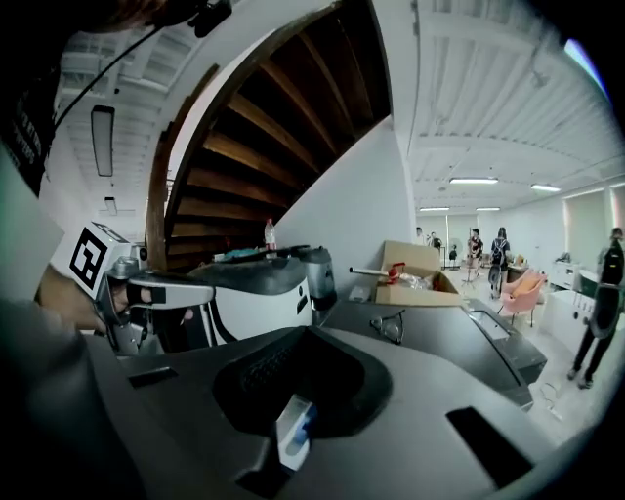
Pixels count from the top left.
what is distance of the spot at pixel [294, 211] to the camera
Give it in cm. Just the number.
174.6
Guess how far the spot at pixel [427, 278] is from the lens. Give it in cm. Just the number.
104.3
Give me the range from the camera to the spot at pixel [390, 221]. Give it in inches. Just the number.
54.0
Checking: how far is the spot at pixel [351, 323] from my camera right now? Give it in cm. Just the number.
49.8
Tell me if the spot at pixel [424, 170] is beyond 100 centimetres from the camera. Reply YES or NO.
YES
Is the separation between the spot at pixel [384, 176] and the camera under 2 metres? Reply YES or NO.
YES
